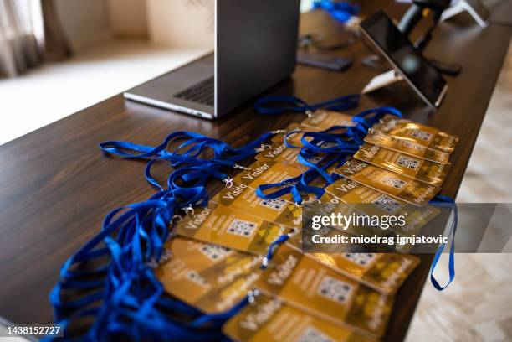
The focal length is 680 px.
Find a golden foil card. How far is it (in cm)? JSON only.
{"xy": [325, 292], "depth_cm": 71.3}
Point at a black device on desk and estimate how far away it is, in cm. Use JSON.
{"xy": [405, 58], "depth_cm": 115.0}
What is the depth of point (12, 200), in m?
0.830
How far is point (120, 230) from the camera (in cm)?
77.9
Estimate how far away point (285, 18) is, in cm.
118.4
